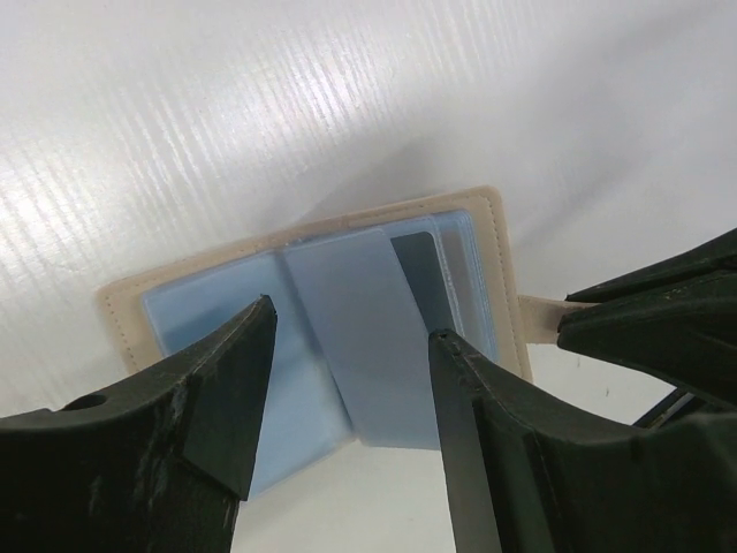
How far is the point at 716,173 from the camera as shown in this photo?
29.4 cm

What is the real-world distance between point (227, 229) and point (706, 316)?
0.522 feet

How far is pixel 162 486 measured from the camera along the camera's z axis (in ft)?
0.229

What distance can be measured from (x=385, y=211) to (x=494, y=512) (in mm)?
140

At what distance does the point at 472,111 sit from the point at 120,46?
0.479ft

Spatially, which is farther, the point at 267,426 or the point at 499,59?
the point at 499,59

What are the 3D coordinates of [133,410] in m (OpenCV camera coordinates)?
(-0.037, 0.020, 0.070)

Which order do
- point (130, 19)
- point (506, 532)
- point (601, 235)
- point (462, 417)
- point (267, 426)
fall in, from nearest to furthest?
1. point (506, 532)
2. point (462, 417)
3. point (130, 19)
4. point (267, 426)
5. point (601, 235)

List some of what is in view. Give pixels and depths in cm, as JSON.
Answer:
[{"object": "dark card", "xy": [418, 274], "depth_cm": 16.2}, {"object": "loose blue leaf", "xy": [351, 334], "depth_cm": 17.7}]

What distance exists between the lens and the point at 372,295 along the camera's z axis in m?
0.166

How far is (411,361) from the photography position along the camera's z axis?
16.9cm

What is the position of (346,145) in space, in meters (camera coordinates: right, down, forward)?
(-0.011, -0.057, 0.189)

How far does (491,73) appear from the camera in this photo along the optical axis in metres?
0.213

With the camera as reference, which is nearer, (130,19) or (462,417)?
(462,417)

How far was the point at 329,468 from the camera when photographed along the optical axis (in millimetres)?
209

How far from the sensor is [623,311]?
135mm

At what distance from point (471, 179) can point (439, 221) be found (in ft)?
0.230

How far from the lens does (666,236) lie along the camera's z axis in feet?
0.927
